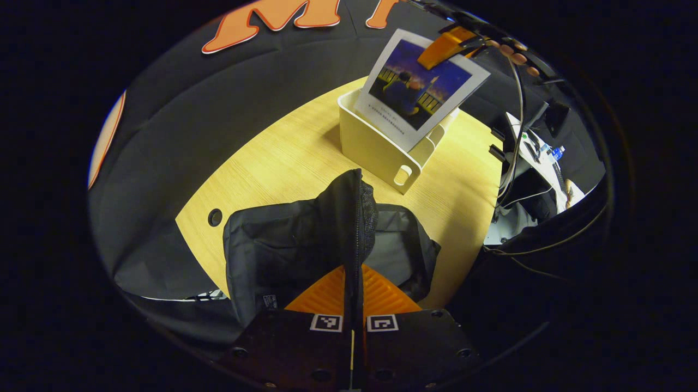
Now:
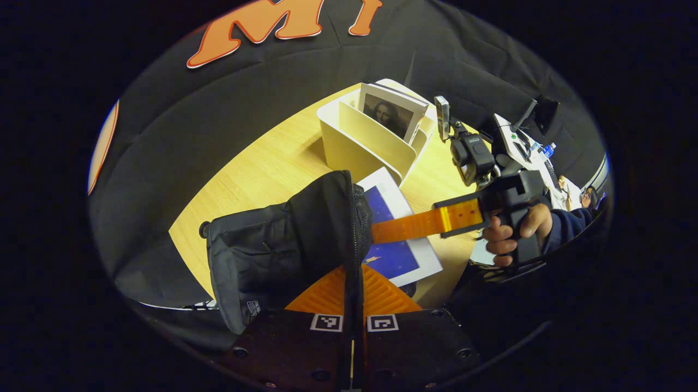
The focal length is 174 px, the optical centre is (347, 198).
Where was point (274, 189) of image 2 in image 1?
[287, 176]
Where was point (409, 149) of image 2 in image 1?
[428, 142]
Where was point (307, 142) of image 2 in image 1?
[321, 130]
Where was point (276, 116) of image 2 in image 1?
[290, 103]
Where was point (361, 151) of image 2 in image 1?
[380, 140]
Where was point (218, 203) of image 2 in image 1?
[229, 190]
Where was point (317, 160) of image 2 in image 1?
[332, 148]
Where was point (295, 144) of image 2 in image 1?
[309, 131]
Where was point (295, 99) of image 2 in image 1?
[310, 87]
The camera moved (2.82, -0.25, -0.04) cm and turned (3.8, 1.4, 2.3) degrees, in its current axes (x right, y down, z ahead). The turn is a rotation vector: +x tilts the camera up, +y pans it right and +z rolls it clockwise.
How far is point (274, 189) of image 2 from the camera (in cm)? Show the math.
In image 1: (287, 176)
Lens distortion: small
With the camera's turn undone = (287, 176) rotated by (-3.8, -1.4, -2.3) degrees = (282, 190)
Disparity in x = 282 - 274 = 8 px, too small to triangulate
Depth by eye: about 46.7 cm
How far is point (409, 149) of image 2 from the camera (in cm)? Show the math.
In image 1: (428, 142)
Lens distortion: too large to triangulate
Depth by eye: about 37.8 cm
